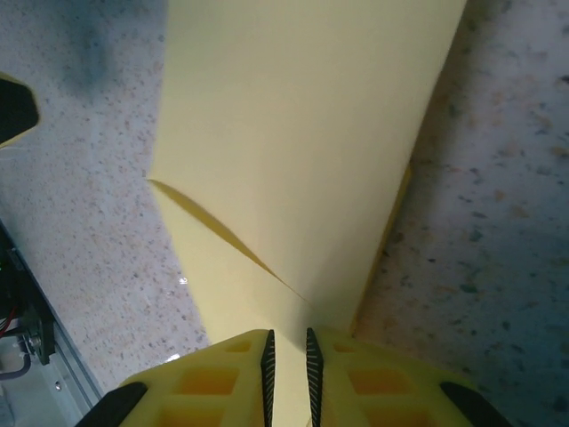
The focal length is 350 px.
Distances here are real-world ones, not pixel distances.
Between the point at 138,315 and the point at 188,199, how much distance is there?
0.094 metres

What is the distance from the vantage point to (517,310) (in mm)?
69

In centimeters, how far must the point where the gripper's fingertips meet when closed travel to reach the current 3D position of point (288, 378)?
2.9

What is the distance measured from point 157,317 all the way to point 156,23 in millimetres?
134

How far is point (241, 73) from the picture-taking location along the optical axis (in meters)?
0.106

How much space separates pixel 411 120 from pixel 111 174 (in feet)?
0.535

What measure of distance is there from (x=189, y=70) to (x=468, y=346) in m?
0.120

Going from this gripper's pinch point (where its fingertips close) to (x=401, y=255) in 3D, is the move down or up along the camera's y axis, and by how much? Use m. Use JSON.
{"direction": "up", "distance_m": 0.025}

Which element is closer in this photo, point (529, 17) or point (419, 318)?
point (529, 17)

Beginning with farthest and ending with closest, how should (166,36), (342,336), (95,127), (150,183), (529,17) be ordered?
(95,127) → (150,183) → (166,36) → (342,336) → (529,17)

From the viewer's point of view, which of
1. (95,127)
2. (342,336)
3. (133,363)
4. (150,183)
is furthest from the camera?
(133,363)

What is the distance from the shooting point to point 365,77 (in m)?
0.079

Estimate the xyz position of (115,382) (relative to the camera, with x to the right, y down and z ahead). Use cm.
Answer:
(-12.0, 11.5, 24.1)

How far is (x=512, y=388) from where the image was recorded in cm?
7.2

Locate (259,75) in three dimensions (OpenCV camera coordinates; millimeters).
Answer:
(-8, -41, 101)

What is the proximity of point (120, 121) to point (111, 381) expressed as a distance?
186 mm

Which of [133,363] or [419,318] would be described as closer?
[419,318]

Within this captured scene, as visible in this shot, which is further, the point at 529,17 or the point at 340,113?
the point at 340,113

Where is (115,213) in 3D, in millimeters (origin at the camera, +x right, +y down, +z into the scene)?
(-94, -2, 190)

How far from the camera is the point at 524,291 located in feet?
0.223

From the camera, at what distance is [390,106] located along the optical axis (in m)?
0.076

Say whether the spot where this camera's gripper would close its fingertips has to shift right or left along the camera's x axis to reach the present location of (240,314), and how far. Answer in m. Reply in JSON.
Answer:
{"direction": "left", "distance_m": 0.018}

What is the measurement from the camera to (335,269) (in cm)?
9.4

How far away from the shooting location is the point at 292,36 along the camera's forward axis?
3.56 inches

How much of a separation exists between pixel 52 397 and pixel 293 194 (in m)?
0.434

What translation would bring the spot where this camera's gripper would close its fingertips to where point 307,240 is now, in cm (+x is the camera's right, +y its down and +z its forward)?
(0.5, -2.8, 0.6)

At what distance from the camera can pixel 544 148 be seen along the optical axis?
0.062m
